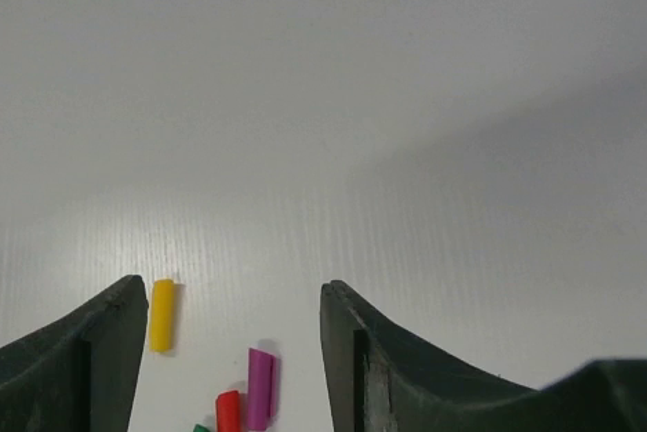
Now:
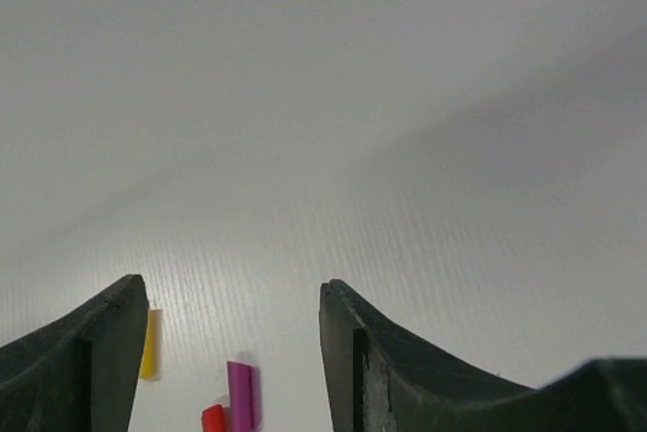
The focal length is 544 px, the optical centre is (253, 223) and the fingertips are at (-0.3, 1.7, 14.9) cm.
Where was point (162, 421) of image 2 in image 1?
[173, 398]
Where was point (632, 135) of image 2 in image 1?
out of view
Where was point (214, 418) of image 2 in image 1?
[229, 404]
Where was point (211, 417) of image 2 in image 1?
[226, 403]
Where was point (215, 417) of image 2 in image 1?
[230, 403]
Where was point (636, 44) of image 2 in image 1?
out of view
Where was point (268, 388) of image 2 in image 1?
[288, 380]
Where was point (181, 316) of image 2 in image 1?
[204, 295]
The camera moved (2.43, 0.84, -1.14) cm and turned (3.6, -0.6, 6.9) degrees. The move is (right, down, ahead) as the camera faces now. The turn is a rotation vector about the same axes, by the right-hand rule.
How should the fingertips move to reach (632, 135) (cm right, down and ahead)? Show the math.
Match in image 1: out of view, so can't triangulate
Depth ~ 25.7 cm
Right of the camera ~ 18.2 cm
Down from the camera ~ -4.2 cm
From the fingertips = (right, down, depth) - fingertips = (18.2, -4.2, 25.7) - (-0.3, 1.7, 14.9) = (18.5, -5.9, 10.8) cm
Between the fingers? no
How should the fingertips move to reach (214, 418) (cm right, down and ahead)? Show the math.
Match in image 1: (229, 404)
Lens distortion: small
With the camera's turn undone = (229, 404) rotated by (-3.6, 0.6, -6.9) degrees = (259, 444)
Disparity in x = 259 - 214 = 45 px
Pixels from centre = 259 - 253 = 6 px
Depth = (focal length * move right - pixels from centre * move ahead) / disparity = (544 * 2.43 - 6 * (-1.14)) / 45 = (1321.92 - (-6.84)) / 45 = 1328.76 / 45 = 29.5 cm
Right of the camera = (x - centre x) * depth / focal length = (214 - 253) * 29.5 / 544 = -2.1 cm
Down from the camera = (y - centre y) * depth / focal length = (418 - 223) * 29.5 / 544 = 10.6 cm
From the fingertips = (right, down, depth) - fingertips = (-2.1, 10.6, 29.5) - (-0.3, 1.7, 14.9) = (-1.8, 8.9, 14.6) cm
Between the fingers? no
